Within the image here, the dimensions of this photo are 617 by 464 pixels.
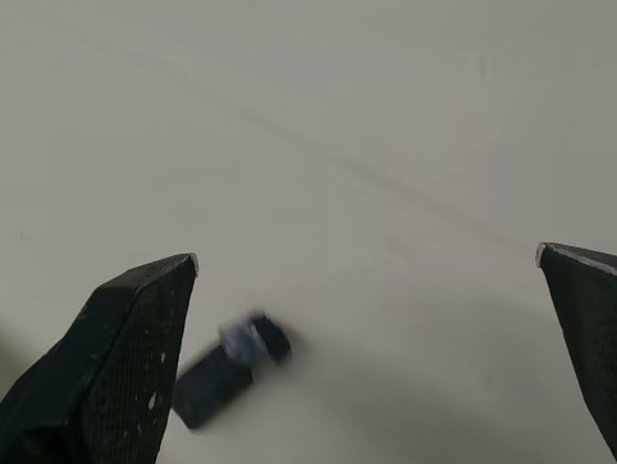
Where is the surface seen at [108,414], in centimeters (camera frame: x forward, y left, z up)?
(6.4, 2.5, -2.3)

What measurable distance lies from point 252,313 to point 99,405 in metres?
0.115

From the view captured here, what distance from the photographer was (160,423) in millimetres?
83

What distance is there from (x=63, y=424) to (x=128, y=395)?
1.3 centimetres

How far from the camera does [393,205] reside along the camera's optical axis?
7.91 inches

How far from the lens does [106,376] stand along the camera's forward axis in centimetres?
6.3

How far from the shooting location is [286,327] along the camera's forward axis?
0.173 m

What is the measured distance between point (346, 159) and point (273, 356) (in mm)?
95

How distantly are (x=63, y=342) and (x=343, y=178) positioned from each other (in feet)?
0.517

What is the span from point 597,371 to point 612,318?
0.011 m

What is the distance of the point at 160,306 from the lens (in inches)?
3.27

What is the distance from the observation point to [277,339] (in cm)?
15.9

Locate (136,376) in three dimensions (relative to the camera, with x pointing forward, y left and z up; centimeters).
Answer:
(7.2, 2.4, -2.0)

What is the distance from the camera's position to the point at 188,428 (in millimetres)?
158

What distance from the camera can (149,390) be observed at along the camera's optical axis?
0.252 ft

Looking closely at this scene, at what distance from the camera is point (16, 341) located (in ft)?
0.568

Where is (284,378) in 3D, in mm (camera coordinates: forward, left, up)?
(165, 7, -47)
